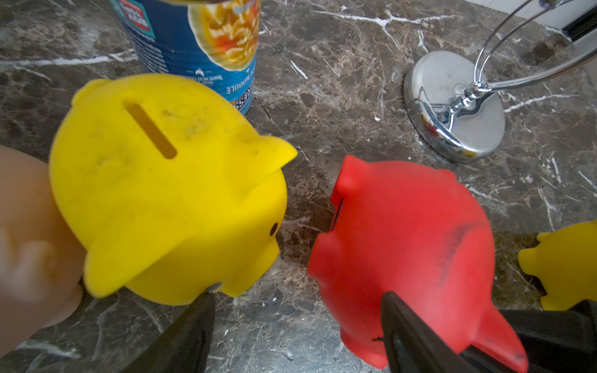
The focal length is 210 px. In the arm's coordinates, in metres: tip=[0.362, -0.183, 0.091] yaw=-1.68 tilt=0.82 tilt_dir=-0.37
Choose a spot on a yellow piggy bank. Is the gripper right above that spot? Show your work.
Yellow piggy bank: at (168, 184)
Where the gripper would land: (269, 284)
Gap right in the picture: about -0.055 m
Gap up in the picture: about 0.043 m
Picture right, in the arm's axes = (cos(yaw), sin(yaw)) = (cos(-1.68), sin(-1.68)) = (-0.109, -0.994)
Picture up, in the arm's axes = (-sin(yaw), cos(yaw)) = (0.994, -0.109)
Move = gap right * picture right + gap up * picture up = -0.055 * (-0.109, -0.994) + 0.043 * (0.994, -0.109) = (0.049, 0.050) m
New position = tip + move = (0.362, -0.183) + (0.049, 0.050) = (0.411, -0.133) m
Distance to move = sqrt(0.049^2 + 0.050^2) = 0.070 m
Lined up (within 0.02 m)? 0.070 >= 0.02, so no
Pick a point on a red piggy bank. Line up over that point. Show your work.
Red piggy bank: at (407, 241)
Where the gripper would land: (269, 284)
Gap right in the picture: about 0.052 m
Gap up in the picture: about 0.026 m
Picture right, in the arm's axes = (cos(yaw), sin(yaw)) = (cos(-1.68), sin(-1.68)) = (-0.109, -0.994)
Picture up, in the arm's axes = (-sin(yaw), cos(yaw)) = (0.994, -0.109)
Move = gap right * picture right + gap up * picture up = 0.052 * (-0.109, -0.994) + 0.026 * (0.994, -0.109) = (0.020, -0.055) m
New position = tip + move = (0.362, -0.183) + (0.020, -0.055) = (0.382, -0.238) m
Distance to move = sqrt(0.020^2 + (-0.055)^2) = 0.059 m
Lined up to begin with (within 0.02 m)? 0.059 >= 0.02, so no
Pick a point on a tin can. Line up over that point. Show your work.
Tin can: at (196, 40)
Where the gripper would land: (269, 284)
Gap right in the picture: about -0.056 m
Gap up in the picture: about 0.120 m
Picture right, in the arm's axes = (cos(yaw), sin(yaw)) = (cos(-1.68), sin(-1.68)) = (-0.109, -0.994)
Picture up, in the arm's axes = (-sin(yaw), cos(yaw)) = (0.994, -0.109)
Move = gap right * picture right + gap up * picture up = -0.056 * (-0.109, -0.994) + 0.120 * (0.994, -0.109) = (0.125, 0.043) m
New position = tip + move = (0.362, -0.183) + (0.125, 0.043) = (0.487, -0.140) m
Distance to move = sqrt(0.125^2 + 0.043^2) = 0.132 m
Lined up to begin with (within 0.02 m)? 0.132 >= 0.02, so no
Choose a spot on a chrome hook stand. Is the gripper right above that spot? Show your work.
Chrome hook stand: at (455, 110)
Where the gripper would land: (269, 284)
Gap right in the picture: about 0.215 m
Gap up in the picture: about 0.177 m
Picture right, in the arm's axes = (cos(yaw), sin(yaw)) = (cos(-1.68), sin(-1.68)) = (-0.109, -0.994)
Picture up, in the arm's axes = (-sin(yaw), cos(yaw)) = (0.994, -0.109)
Move = gap right * picture right + gap up * picture up = 0.215 * (-0.109, -0.994) + 0.177 * (0.994, -0.109) = (0.153, -0.233) m
New position = tip + move = (0.362, -0.183) + (0.153, -0.233) = (0.515, -0.416) m
Distance to move = sqrt(0.153^2 + (-0.233)^2) = 0.279 m
Lined up (within 0.02 m)? 0.279 >= 0.02, so no
